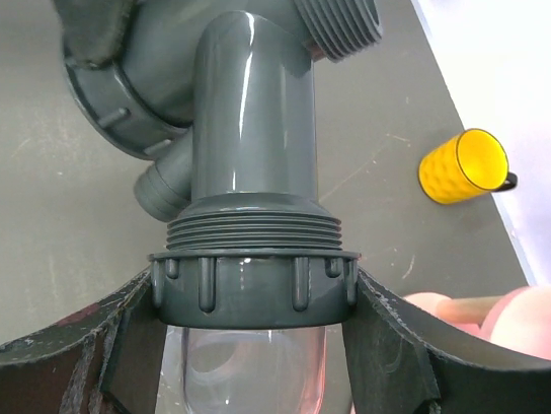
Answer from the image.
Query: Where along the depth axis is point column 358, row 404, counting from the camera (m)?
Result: 0.119 metres
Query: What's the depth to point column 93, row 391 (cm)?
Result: 7.5 centimetres
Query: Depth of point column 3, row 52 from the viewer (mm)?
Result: 455 millimetres
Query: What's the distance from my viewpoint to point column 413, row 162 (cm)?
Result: 60.8 centimetres
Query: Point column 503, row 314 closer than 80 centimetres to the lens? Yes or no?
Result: Yes
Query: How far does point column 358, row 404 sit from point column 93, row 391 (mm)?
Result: 78 millimetres
